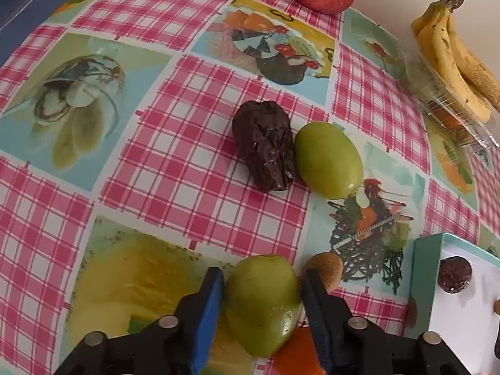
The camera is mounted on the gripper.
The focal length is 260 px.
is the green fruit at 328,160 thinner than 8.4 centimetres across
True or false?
True
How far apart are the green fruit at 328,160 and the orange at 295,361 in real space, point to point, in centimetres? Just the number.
10.7
